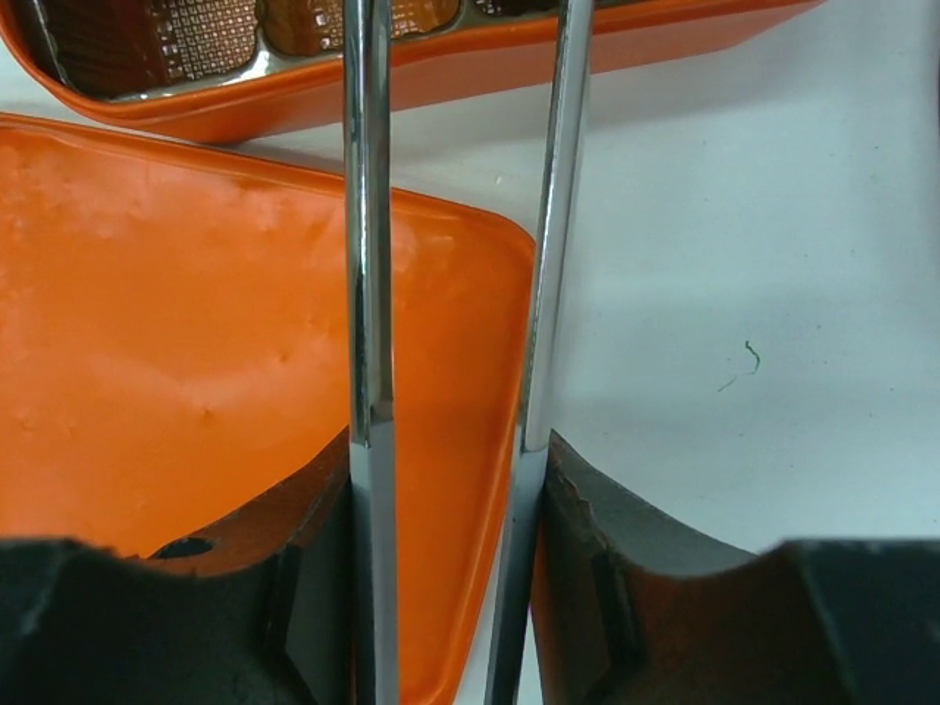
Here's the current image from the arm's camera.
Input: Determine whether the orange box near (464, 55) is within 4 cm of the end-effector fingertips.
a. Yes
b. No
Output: b
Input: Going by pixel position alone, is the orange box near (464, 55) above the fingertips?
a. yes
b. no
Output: a
